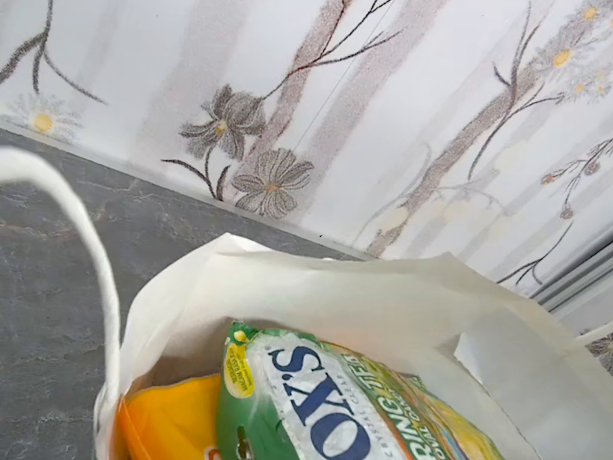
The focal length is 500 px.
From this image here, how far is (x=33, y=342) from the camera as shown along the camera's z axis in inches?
14.10

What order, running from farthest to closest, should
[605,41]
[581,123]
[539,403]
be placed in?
1. [581,123]
2. [605,41]
3. [539,403]

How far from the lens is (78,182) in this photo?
49.5 cm

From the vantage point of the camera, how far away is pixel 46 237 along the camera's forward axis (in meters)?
0.428

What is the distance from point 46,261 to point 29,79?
0.658 feet

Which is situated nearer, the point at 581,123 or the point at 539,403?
the point at 539,403

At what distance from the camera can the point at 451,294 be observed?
24.4cm

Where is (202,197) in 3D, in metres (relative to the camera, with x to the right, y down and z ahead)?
(-0.140, -0.038, 0.653)

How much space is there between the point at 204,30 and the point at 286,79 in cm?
10.7

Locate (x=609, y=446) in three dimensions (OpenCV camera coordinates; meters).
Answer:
(0.130, 0.090, 0.234)

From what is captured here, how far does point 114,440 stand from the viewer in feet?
0.497

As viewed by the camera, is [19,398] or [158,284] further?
[19,398]

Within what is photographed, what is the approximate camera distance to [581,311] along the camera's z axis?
955mm

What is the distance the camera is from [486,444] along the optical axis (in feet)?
0.707

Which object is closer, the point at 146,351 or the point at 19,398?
the point at 146,351

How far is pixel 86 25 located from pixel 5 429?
0.362m

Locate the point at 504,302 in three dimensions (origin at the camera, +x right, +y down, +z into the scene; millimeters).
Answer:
(90, 33, 249)

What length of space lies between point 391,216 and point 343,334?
1.802 feet

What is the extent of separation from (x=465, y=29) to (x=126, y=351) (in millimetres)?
558

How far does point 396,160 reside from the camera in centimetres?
70.7

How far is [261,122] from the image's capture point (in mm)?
612

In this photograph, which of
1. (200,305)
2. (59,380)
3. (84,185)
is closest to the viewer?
(200,305)

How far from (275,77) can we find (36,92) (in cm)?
25.9
